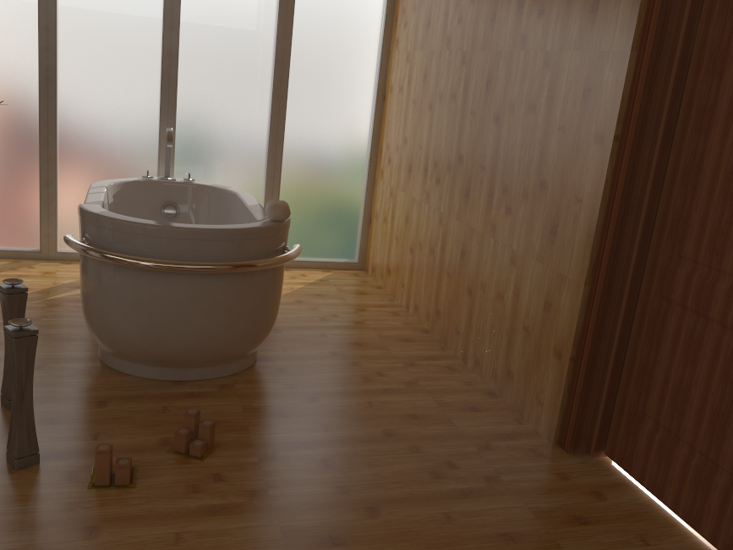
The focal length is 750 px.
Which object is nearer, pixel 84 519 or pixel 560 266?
pixel 84 519

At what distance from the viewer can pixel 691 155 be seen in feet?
8.18

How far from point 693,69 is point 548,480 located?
149cm

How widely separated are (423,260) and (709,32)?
2106 millimetres

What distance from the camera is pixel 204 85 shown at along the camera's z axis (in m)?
4.71

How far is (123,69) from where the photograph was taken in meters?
4.55

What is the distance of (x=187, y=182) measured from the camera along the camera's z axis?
4.45 metres

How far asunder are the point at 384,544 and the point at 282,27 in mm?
3482

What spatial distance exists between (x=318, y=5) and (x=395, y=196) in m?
1.30

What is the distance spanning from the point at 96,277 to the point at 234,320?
0.56 m

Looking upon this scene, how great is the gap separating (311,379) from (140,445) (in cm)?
91

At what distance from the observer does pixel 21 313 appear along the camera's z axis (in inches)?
105

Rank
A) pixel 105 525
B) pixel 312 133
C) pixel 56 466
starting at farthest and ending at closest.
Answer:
pixel 312 133, pixel 56 466, pixel 105 525

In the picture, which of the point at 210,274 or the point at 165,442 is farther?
the point at 210,274

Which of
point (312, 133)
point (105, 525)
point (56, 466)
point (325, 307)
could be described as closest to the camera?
point (105, 525)

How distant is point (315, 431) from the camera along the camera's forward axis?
2.83 meters

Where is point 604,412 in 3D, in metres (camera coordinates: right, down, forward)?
(0.90, 0.52, 2.83)

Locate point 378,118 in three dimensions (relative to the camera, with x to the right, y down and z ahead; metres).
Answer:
(0.08, -1.04, 5.04)

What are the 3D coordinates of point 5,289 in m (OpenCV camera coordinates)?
(-1.26, 0.05, 2.61)

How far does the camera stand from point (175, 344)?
9.74 ft

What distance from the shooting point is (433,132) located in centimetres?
419

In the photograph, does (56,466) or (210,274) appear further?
(210,274)

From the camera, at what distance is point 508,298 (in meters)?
3.32
